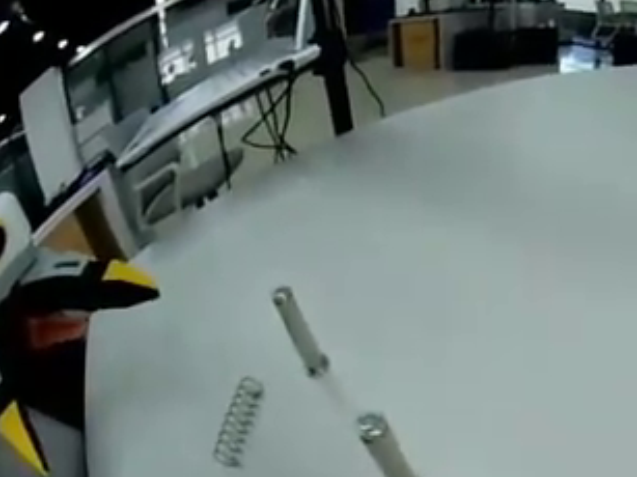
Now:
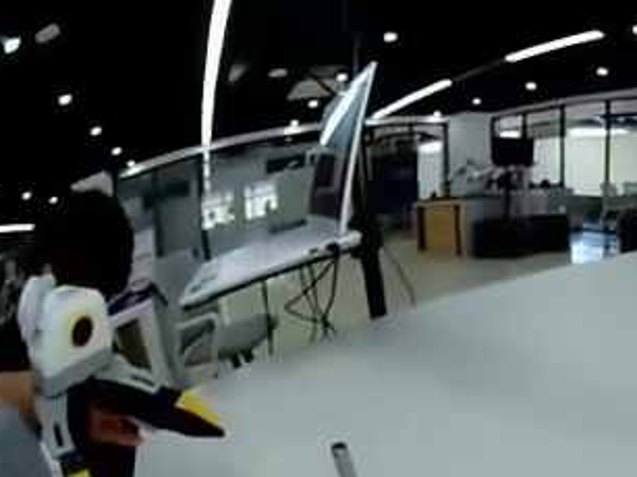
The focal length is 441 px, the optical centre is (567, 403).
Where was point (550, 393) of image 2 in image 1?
[534, 209]
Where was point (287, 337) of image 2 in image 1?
[245, 169]
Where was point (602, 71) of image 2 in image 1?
out of view
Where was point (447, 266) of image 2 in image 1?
[423, 79]
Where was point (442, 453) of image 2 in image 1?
[408, 283]
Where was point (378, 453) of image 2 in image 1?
[332, 292]
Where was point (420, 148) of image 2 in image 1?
out of view
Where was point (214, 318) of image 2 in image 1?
[175, 168]
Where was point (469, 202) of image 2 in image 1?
[450, 15]
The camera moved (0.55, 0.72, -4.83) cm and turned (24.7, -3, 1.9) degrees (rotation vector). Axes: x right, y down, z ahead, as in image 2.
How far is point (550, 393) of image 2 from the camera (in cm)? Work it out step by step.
Same point in image 1: (534, 209)
Lens distortion: too large to triangulate
Estimated depth ~ 44.0 cm
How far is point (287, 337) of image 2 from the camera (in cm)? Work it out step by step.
Same point in image 1: (245, 169)
Lens distortion: too large to triangulate
Estimated depth ~ 240.1 cm
